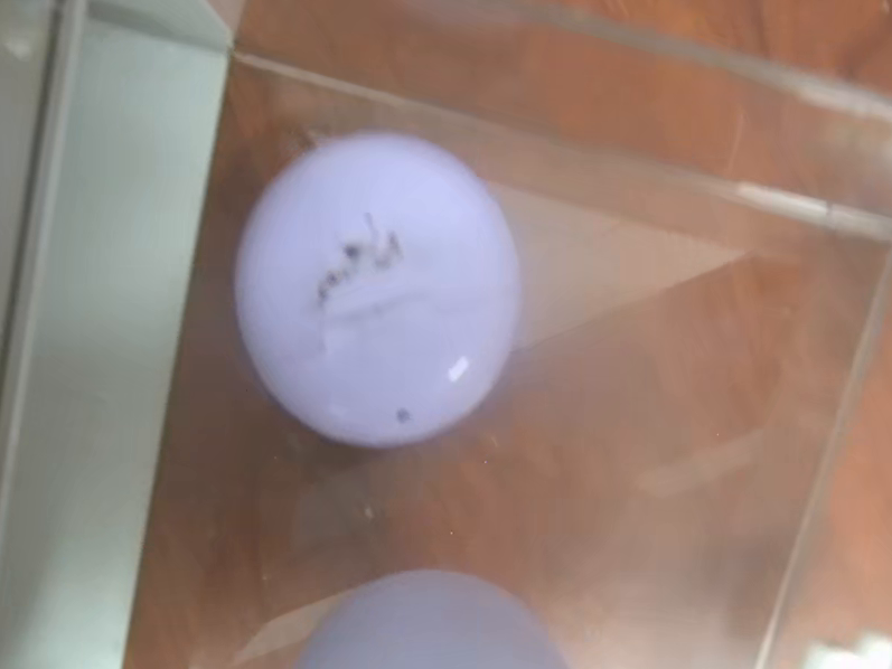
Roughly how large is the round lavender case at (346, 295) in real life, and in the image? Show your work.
Physical span ≈ 4.9 cm
Opposite edges: (237, 317), (517, 261)
Apparent span = √((517 - 237)² + (317 - 261)²) = 286 px
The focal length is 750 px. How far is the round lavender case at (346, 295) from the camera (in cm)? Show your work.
Depth = focal length × physical span / apparent span = 750 × 4.9 / 286 = 12.8 cm
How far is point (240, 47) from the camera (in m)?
0.149
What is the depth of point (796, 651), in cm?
14.6
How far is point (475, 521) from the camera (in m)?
0.152
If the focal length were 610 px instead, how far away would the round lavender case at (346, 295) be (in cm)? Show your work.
Depth = focal length × physical span / apparent span = 610 × 4.9 / 286 = 10.5 cm
